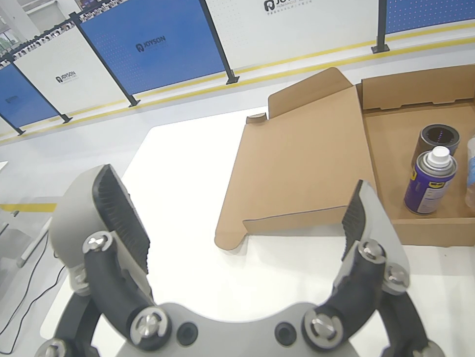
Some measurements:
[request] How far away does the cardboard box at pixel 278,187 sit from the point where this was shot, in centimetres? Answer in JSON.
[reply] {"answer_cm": 42.0}
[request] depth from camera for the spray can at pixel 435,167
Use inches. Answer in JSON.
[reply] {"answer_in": 10.7}
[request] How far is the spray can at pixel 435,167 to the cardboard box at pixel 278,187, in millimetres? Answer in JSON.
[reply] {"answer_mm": 223}
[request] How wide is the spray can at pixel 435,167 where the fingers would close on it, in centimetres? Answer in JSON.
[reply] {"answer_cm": 4.5}
